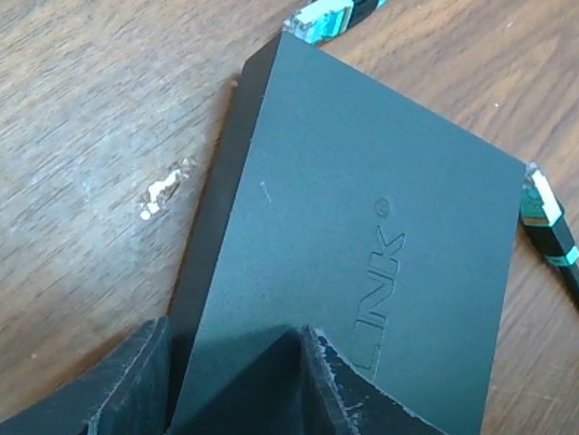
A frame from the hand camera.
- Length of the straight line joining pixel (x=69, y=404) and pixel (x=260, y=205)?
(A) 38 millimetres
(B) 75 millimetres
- B
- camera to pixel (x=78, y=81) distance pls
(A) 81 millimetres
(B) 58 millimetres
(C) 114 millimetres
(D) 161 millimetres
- D
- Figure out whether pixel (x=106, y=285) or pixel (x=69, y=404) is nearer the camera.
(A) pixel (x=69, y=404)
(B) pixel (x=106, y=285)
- A
